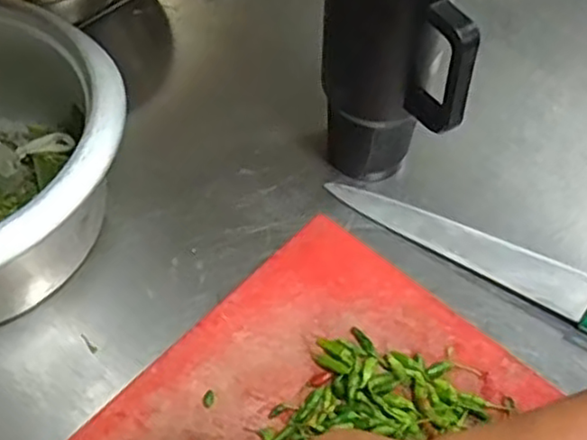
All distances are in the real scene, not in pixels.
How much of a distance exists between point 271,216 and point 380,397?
20.0 cm

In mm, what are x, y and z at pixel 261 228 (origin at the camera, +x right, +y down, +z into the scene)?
(-28, 7, 612)

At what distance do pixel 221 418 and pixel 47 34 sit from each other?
1.099 feet

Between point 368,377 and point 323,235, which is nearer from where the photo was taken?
point 368,377

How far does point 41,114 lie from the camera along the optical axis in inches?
26.75

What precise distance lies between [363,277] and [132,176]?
22.8 cm

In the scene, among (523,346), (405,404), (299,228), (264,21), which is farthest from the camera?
(264,21)

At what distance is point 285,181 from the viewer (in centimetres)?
64.7

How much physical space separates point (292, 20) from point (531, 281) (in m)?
0.427

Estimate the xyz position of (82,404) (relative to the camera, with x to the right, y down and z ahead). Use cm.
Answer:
(-15.7, 13.7, 52.8)

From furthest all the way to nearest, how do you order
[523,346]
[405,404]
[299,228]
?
[299,228] → [523,346] → [405,404]

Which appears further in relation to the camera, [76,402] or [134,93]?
[134,93]

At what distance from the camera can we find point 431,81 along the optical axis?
543 mm

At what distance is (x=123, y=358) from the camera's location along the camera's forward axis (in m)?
0.549

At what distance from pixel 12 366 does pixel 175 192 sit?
0.199 meters

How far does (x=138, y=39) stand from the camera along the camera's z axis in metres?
0.886

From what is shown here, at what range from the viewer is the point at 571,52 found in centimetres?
74.7

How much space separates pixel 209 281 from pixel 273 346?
88mm

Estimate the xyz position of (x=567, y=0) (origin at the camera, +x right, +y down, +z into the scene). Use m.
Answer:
(0.332, -0.266, 0.824)

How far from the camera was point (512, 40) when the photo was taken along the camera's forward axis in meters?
0.784

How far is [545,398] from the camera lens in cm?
50.7

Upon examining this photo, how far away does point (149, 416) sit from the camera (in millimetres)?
497
